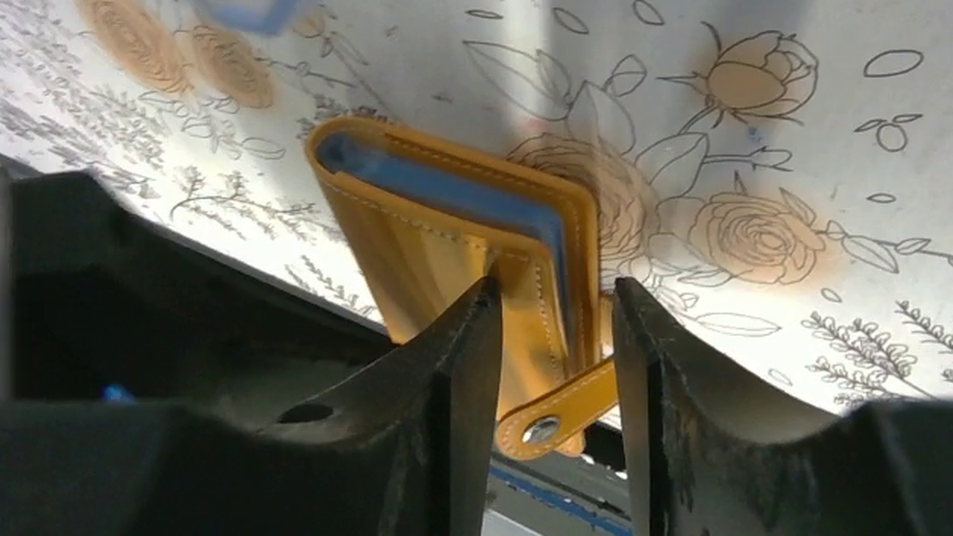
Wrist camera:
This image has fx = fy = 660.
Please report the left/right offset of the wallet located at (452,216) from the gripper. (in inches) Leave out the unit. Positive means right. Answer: -0.9
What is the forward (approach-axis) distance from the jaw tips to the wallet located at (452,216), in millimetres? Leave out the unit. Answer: 14
